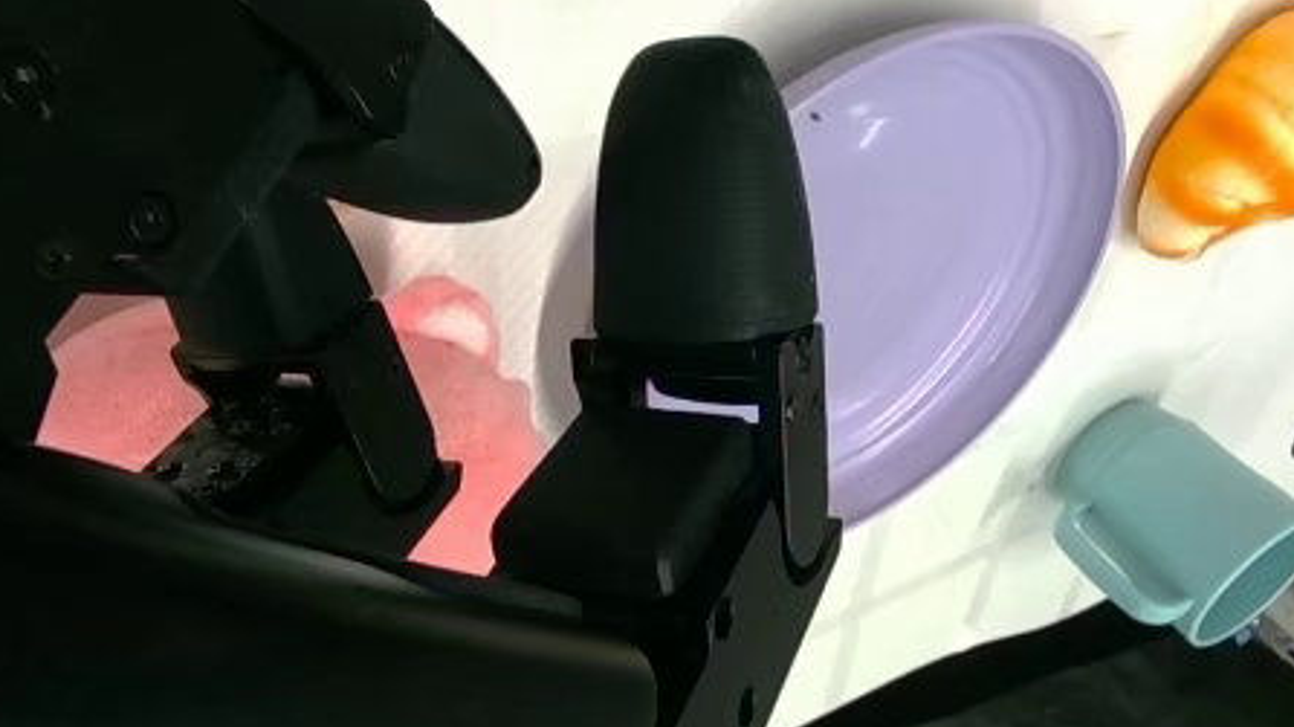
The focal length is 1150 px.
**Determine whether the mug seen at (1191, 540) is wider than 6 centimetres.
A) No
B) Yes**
B) Yes

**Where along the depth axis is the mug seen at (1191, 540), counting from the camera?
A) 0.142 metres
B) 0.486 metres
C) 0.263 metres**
B) 0.486 metres

